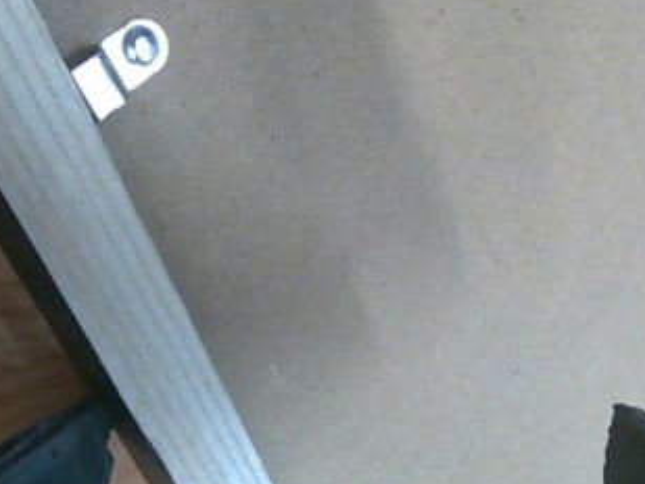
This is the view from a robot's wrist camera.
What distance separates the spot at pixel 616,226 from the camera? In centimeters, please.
22.2 cm
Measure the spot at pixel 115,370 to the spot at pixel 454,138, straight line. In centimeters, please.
8.1 cm
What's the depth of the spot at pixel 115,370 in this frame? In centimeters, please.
13.9 cm
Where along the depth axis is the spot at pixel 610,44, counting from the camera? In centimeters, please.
19.9 cm
